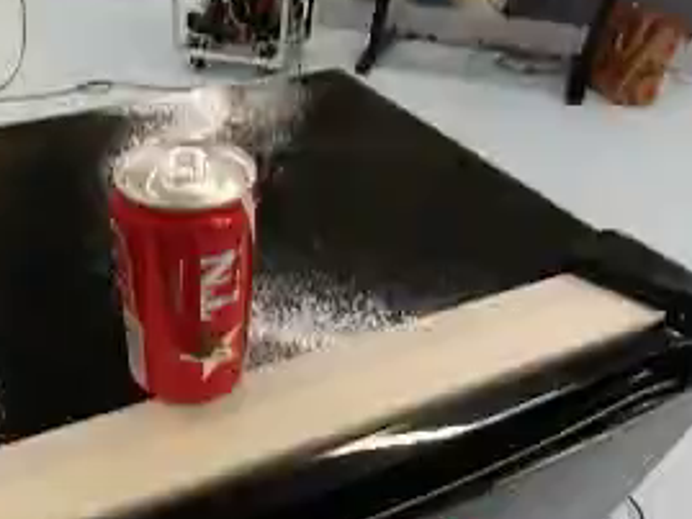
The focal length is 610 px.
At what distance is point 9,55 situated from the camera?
2869 millimetres

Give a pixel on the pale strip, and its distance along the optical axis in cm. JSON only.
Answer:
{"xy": [302, 409], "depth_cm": 28.9}

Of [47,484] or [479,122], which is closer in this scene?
[47,484]

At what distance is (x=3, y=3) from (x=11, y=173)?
3.697 m

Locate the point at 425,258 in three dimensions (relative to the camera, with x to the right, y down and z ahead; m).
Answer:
(0.047, 0.002, 0.413)

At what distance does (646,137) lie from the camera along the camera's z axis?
2914 millimetres

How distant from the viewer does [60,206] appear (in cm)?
42.9

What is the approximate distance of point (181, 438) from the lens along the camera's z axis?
26.3 cm

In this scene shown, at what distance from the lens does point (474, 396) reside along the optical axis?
31.8 centimetres

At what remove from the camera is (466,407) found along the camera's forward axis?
314 mm

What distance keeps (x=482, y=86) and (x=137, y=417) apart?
310.3cm

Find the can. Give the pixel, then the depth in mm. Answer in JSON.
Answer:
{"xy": [183, 283], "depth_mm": 242}

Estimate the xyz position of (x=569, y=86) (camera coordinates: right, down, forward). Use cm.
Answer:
(92.4, -70.4, 320.5)

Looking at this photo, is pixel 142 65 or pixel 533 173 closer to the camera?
pixel 533 173

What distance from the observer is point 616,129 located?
2949 mm

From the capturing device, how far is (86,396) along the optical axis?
0.942ft

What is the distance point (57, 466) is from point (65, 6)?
153.34 inches

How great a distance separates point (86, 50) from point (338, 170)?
2963 millimetres

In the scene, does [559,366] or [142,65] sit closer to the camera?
[559,366]
